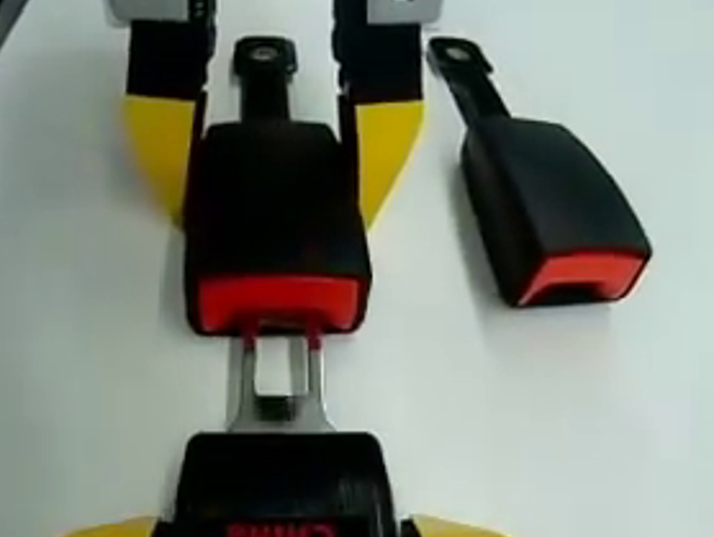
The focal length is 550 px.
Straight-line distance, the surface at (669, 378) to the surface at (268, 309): 142 mm.
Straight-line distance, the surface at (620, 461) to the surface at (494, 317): 63 mm.
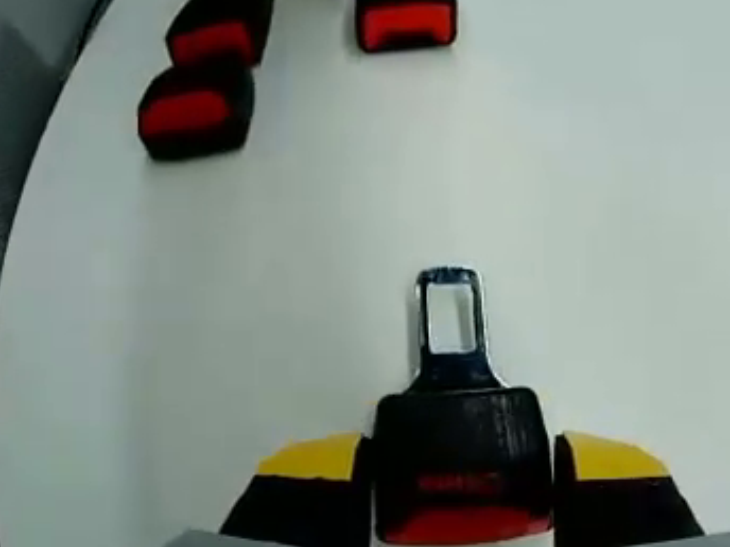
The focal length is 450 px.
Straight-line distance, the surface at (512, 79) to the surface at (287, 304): 150 mm.
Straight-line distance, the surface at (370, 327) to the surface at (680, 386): 116 mm.
